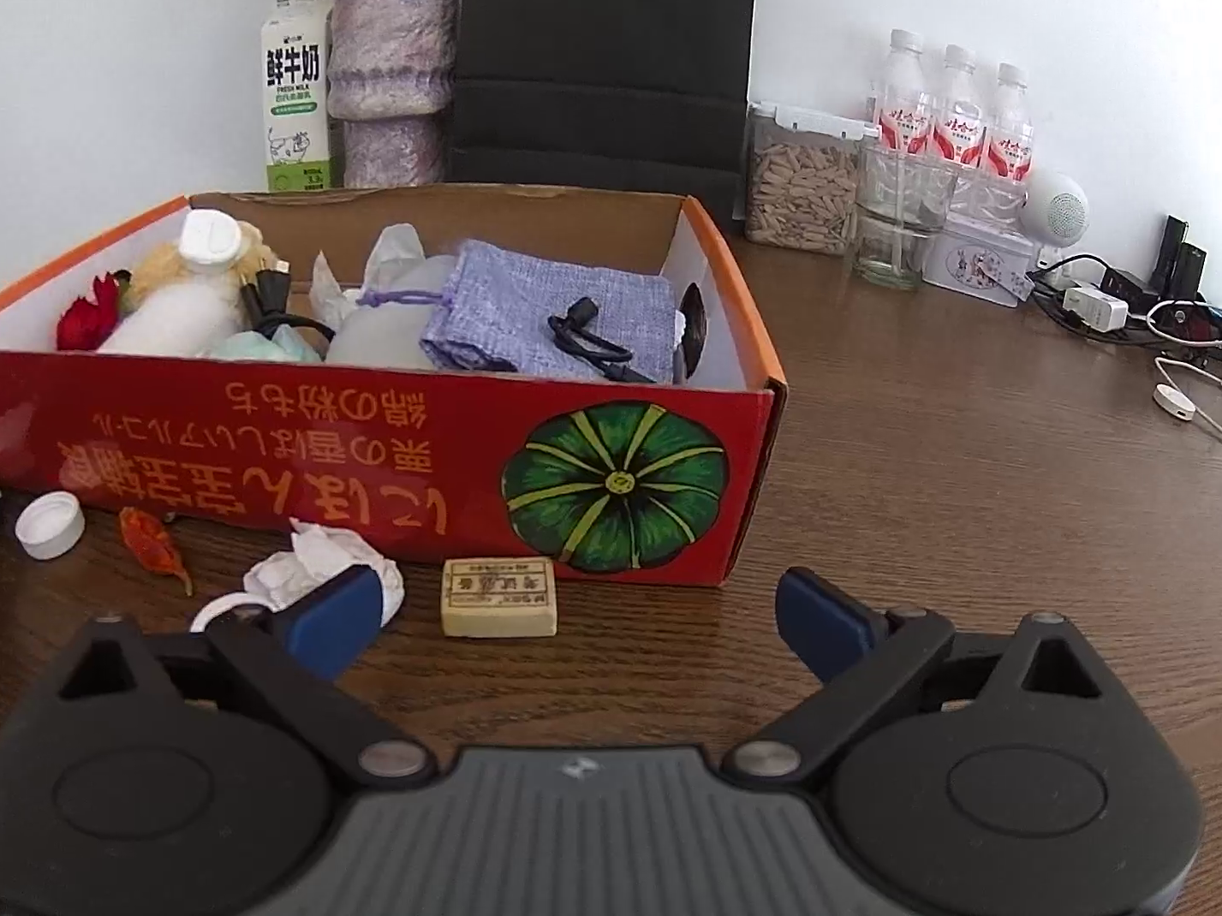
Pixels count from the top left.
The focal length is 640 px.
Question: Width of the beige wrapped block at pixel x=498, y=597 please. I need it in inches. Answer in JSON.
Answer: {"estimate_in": 1.2}

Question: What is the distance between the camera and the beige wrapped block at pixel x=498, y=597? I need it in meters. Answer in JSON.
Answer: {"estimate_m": 0.167}

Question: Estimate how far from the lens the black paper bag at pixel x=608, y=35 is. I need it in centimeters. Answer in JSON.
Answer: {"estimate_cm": 46.2}

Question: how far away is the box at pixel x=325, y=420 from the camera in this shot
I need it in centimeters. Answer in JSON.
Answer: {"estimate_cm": 15.9}

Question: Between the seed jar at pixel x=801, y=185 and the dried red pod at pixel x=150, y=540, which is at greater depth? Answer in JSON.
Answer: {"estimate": "seed jar"}

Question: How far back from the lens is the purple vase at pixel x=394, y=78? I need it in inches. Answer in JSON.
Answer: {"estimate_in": 19.5}

